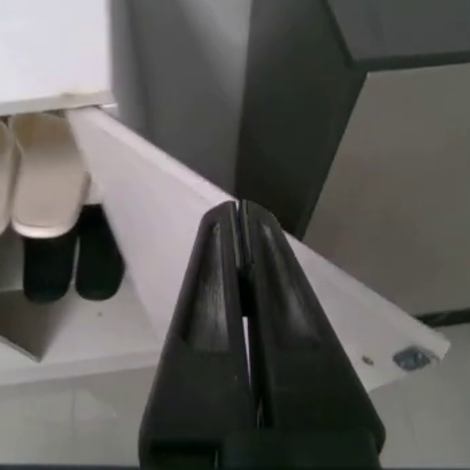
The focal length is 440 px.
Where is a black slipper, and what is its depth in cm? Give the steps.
Location: (50, 253)
Endpoints: (24, 265), (72, 265)
Span in the image = 72 − 24 = 48 px
True span ≈ 8.0 cm
Depth = focal length × true span ÷ span in the image = 440 × 8.0 ÷ 48 = 73.3 cm
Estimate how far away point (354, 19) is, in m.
0.34
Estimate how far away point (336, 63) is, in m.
0.34
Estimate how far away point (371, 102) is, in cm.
33.9
